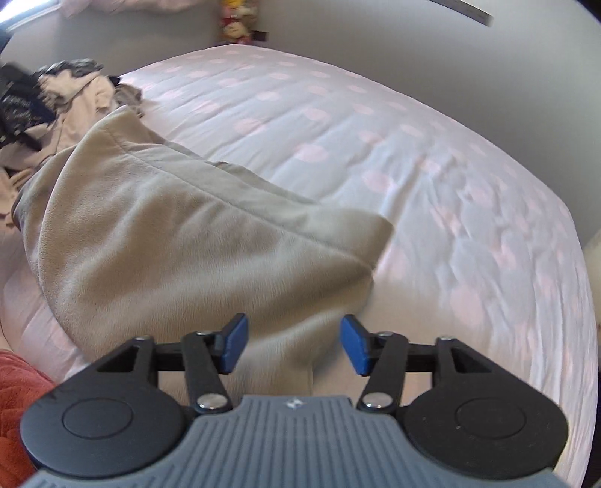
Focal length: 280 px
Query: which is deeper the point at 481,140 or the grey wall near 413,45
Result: grey wall near 413,45
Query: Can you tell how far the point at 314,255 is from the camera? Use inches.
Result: 8.9
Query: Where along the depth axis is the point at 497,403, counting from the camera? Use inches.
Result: 1.9
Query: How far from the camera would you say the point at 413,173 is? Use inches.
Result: 21.4
